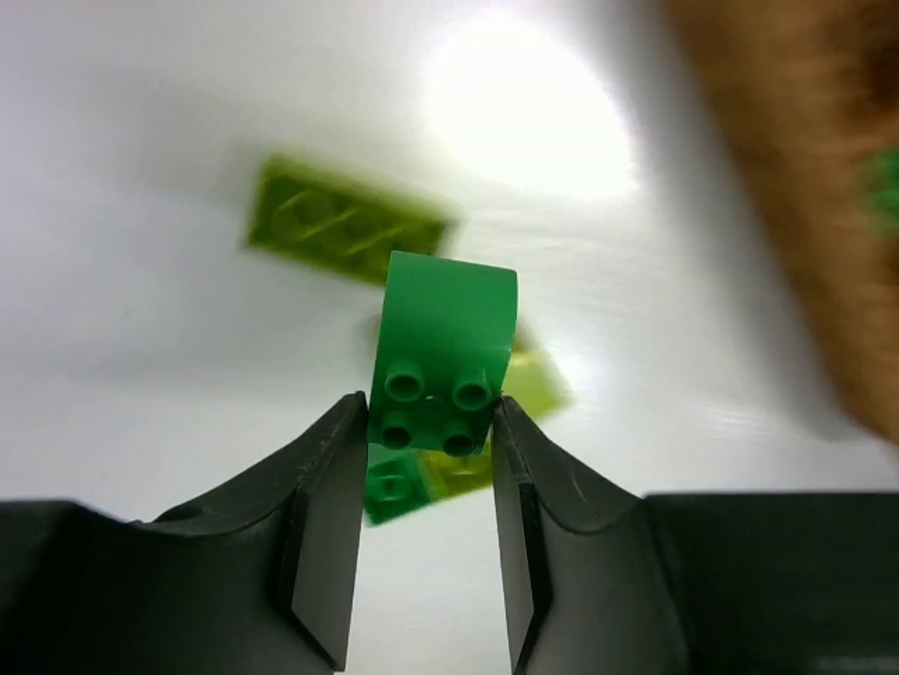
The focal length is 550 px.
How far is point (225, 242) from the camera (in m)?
0.19
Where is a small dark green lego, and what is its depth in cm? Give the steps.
Position in the image: (319, 218)
Edges: (331, 268), (359, 184)
Size in pixels = sqrt((359 - 331)**2 + (268 - 184)**2) = 89 px
Real size ~ 2.9 cm
Depth = focal length * real size / size in pixels = 550 * 2.9 / 89 = 17.9 cm
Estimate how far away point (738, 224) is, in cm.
21.8
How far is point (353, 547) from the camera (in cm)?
11.9
